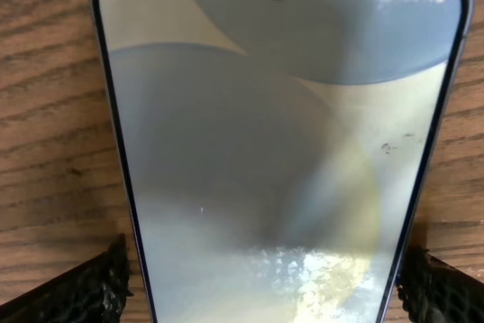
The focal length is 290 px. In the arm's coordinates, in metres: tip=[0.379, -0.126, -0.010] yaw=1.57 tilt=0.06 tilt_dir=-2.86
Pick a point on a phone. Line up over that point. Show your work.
Phone: at (278, 93)
Spot straight below the gripper: (267, 264)
Error right in the picture: about 0.003 m
Error up in the picture: about 0.056 m
Picture right, in the arm's axes = (cos(yaw), sin(yaw)) = (cos(1.57), sin(1.57)) = (0.001, 1.000)
Picture up, in the arm's axes = (-sin(yaw), cos(yaw)) = (-1.000, 0.001)
Move = error right * picture right + error up * picture up = 0.003 * (0.001, 1.000) + 0.056 * (-1.000, 0.001) = (-0.056, 0.003) m
Goal = tip + move = (0.379, -0.126) + (-0.056, 0.003) = (0.323, -0.123) m
Length of the move = sqrt((-0.056)^2 + 0.003^2) = 0.056 m
Lined up to begin with (within 0.02 m)? 0.056 >= 0.02, so no
